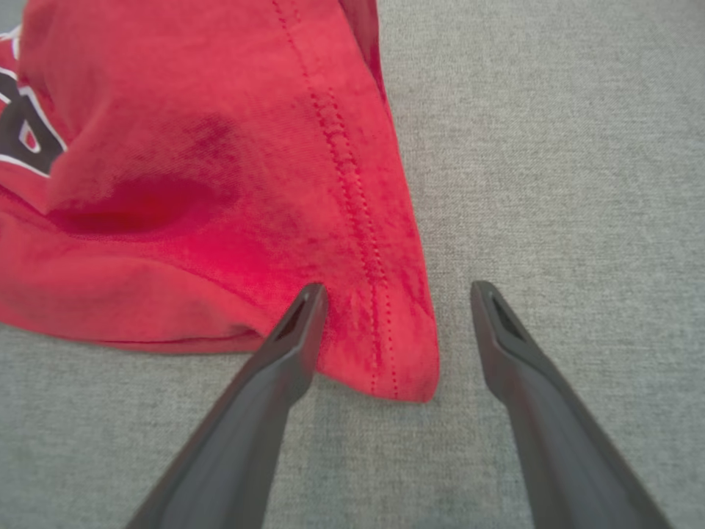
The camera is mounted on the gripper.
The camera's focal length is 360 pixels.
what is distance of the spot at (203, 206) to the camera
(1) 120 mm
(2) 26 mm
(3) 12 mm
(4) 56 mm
(1) 120 mm

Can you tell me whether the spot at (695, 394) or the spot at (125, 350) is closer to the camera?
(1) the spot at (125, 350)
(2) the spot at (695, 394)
(2) the spot at (695, 394)

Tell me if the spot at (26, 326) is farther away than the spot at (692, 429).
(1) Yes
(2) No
(1) Yes

